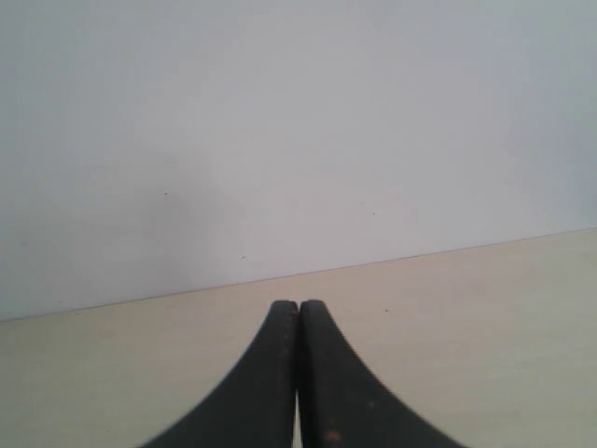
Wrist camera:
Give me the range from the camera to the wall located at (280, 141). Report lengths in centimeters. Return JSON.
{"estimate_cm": 64.8}

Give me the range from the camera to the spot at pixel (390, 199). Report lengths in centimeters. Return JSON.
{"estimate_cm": 67.4}

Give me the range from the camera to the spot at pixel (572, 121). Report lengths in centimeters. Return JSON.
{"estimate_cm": 63.1}

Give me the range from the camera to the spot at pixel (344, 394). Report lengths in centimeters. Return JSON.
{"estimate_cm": 7.5}

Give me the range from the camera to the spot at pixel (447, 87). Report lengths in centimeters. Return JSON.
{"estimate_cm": 61.9}

